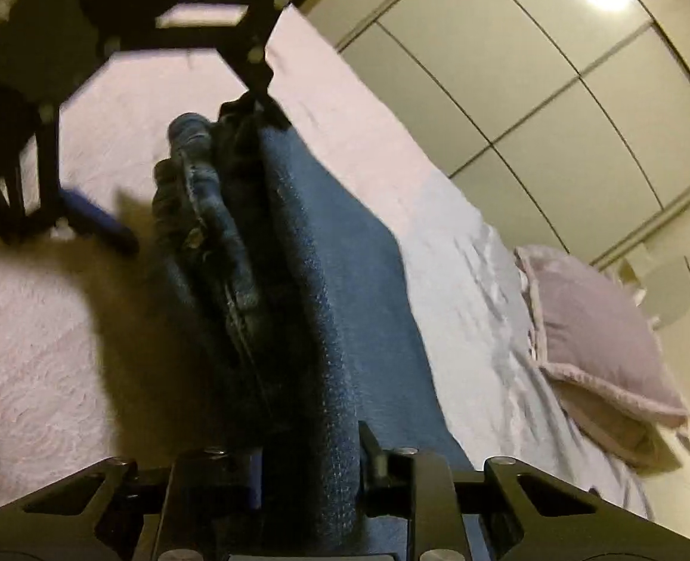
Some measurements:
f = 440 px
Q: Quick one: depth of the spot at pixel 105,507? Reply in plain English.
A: Estimated at 60 millimetres.
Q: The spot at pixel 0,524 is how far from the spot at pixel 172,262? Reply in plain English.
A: My estimate is 124 millimetres.
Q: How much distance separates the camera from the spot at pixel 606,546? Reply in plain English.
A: About 50 millimetres from the camera.
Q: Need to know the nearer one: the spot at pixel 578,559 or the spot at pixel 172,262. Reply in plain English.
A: Closer: the spot at pixel 578,559
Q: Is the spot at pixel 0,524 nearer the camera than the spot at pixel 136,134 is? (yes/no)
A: Yes
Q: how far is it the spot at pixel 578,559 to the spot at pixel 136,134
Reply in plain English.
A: 293 millimetres or so.
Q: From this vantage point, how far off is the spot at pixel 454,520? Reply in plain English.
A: I'd say 65 millimetres.
